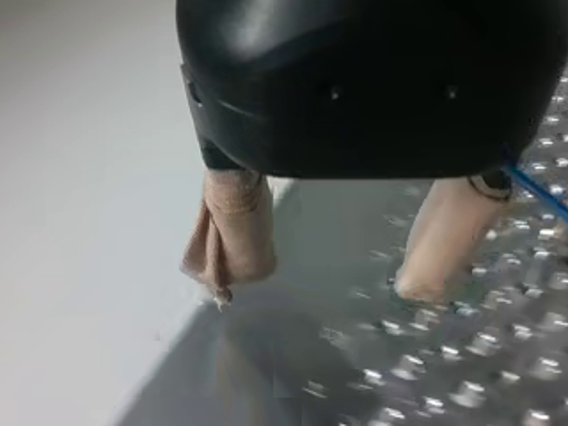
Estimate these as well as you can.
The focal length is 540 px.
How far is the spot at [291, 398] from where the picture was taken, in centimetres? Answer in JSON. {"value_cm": 16.7}
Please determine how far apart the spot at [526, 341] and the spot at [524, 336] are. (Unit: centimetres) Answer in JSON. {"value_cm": 0.2}
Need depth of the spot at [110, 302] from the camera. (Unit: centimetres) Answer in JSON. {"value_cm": 19.4}
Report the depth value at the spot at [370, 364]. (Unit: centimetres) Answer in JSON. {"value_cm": 17.5}
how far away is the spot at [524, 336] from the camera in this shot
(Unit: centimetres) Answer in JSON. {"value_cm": 18.1}
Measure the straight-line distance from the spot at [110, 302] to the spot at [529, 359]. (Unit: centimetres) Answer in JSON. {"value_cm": 14.5}
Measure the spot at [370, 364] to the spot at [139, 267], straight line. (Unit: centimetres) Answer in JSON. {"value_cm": 9.2}
